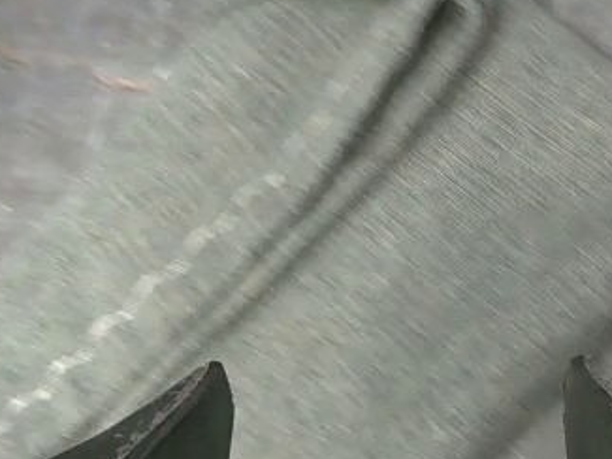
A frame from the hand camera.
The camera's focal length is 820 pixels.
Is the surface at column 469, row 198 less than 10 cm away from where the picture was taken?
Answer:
No
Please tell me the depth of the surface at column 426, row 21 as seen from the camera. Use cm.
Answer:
24.7 cm
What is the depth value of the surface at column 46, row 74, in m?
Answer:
0.332 m
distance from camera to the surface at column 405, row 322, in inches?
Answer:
9.4 in
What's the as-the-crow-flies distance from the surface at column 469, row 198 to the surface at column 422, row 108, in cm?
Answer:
3.2 cm
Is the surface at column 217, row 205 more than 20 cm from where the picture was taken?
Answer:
Yes
